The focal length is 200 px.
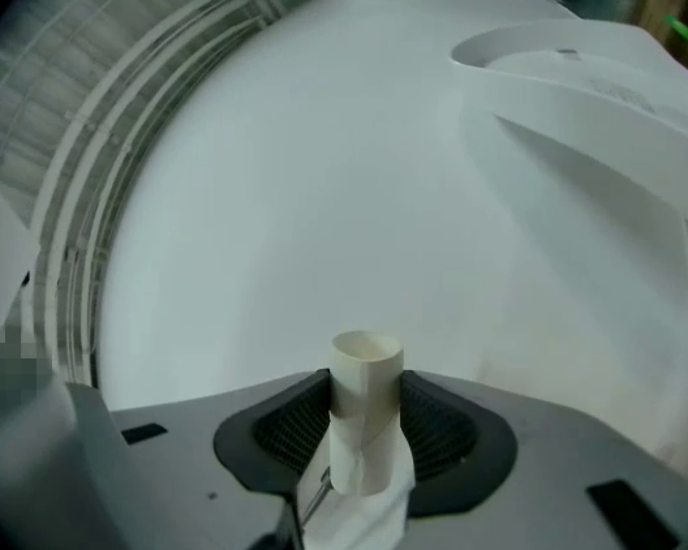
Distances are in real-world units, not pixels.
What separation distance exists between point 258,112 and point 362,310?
0.555 meters

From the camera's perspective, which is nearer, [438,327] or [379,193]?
[438,327]

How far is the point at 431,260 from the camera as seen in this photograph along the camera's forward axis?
19.8cm

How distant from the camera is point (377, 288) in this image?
212 mm

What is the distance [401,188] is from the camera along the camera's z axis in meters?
0.226

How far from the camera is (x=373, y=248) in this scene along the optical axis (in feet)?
0.730

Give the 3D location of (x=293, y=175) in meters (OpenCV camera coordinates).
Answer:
(-0.081, -0.157, 0.289)

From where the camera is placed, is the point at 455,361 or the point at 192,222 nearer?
the point at 455,361

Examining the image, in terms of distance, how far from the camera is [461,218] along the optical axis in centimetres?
19.5

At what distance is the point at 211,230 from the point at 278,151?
0.190 meters

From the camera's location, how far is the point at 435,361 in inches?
6.99

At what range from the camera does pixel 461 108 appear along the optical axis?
0.700ft

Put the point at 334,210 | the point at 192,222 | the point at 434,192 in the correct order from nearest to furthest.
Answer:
the point at 434,192, the point at 334,210, the point at 192,222

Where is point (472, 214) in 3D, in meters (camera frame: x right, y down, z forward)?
(0.146, -0.070, 0.192)

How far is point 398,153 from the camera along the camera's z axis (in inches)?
9.41

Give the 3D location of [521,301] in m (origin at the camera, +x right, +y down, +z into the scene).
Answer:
(0.185, 0.029, 0.159)

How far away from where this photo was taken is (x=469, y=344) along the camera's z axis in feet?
0.557

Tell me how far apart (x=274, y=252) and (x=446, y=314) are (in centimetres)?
23.0

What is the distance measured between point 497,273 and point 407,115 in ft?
0.899

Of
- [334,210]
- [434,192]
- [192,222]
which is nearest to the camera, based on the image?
[434,192]

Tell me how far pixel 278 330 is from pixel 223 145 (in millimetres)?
500

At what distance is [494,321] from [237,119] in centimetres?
72.8
